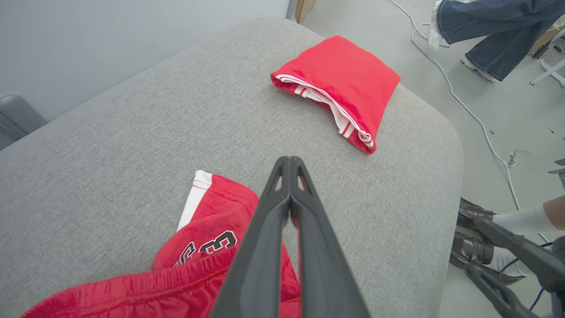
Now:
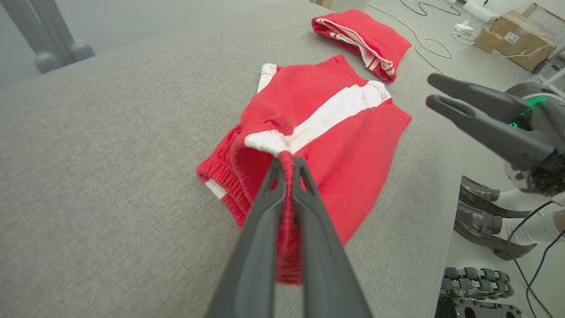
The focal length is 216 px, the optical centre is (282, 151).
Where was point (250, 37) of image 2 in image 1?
[190, 107]
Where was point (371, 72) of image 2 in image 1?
[346, 139]
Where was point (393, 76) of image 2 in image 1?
[372, 148]
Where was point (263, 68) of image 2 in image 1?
[196, 177]
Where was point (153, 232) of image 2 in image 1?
out of view
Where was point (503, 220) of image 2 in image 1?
[494, 249]
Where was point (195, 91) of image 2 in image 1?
[101, 232]
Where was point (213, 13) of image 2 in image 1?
[171, 30]
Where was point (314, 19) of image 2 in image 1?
[273, 75]
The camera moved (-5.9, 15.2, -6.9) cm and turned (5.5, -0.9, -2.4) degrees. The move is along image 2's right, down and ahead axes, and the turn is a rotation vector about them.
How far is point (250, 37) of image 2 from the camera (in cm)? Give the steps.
In image 1: (190, 107)
Lens distortion: small
Without the rotation = (190, 107) rotated by (-5.5, 0.9, 2.4) degrees = (197, 125)
Shift in y = 125 − 37 = 88 px
Pixels from centre = 125 − 151 = -26 px
Depth = (focal length × move down − pixels from centre × move ahead) / shift = (216 × 15.2 − (-26) × (-6.9)) / 88 = (3283.2 − 179.4) / 88 = 3103.8 / 88 = 35.3 cm
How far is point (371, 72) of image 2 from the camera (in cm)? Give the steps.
In image 1: (346, 139)
Lens distortion: small
Without the rotation = (346, 139) rotated by (-5.5, 0.9, 2.4) degrees = (350, 163)
Shift in y = 163 − 72 = 91 px
Pixels from centre = 163 − 151 = 12 px
Depth = (focal length × move down − pixels from centre × move ahead) / shift = (216 × 15.2 − 12 × (-6.9)) / 91 = (3283.2 − (-82.8)) / 91 = 3366 / 91 = 37.0 cm
